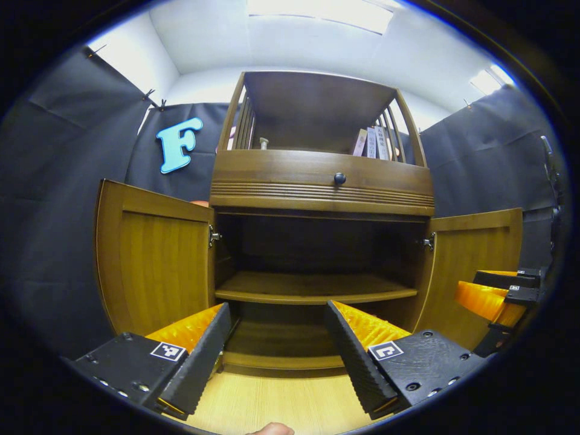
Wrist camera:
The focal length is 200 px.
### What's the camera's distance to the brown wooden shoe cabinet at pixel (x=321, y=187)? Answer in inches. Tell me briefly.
The depth is 14.7 in.

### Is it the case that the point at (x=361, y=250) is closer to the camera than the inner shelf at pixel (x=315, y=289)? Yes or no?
no

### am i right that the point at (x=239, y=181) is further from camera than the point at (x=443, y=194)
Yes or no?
no

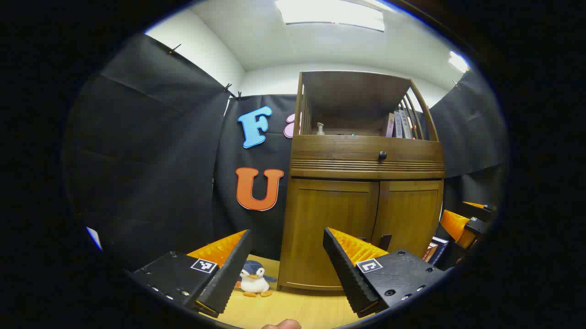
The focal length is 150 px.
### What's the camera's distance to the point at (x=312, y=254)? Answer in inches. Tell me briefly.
The depth is 14.3 in.

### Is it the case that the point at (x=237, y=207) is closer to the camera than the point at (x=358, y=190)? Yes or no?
no

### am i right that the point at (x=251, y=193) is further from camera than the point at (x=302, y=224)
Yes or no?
yes

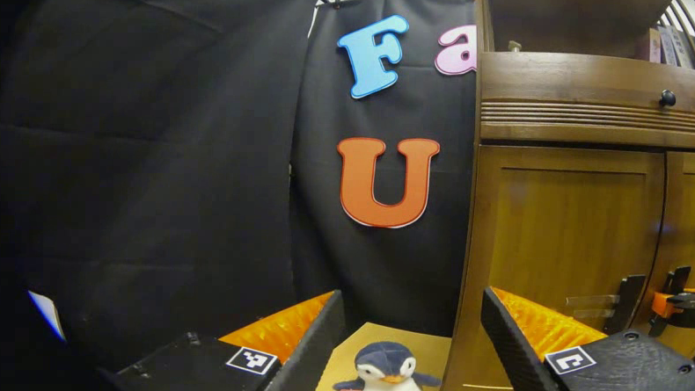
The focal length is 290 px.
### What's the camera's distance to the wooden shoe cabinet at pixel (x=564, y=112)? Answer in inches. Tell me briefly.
The depth is 9.5 in.

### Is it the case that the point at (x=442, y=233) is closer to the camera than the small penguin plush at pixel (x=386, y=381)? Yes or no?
no

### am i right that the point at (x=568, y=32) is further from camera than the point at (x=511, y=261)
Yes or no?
yes

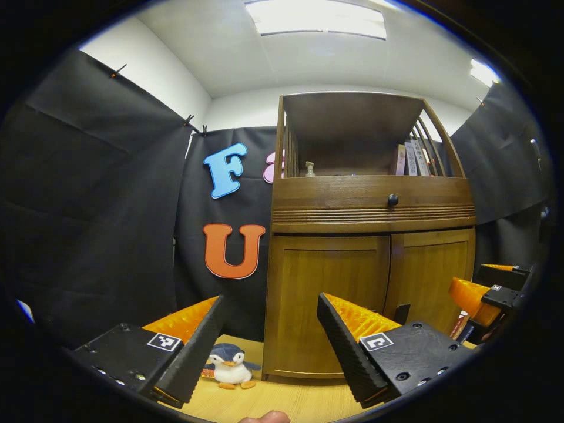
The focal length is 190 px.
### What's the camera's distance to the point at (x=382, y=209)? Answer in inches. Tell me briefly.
The depth is 14.1 in.

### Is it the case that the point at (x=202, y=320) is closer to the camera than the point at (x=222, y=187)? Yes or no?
yes

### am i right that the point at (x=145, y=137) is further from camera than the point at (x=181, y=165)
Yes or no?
no

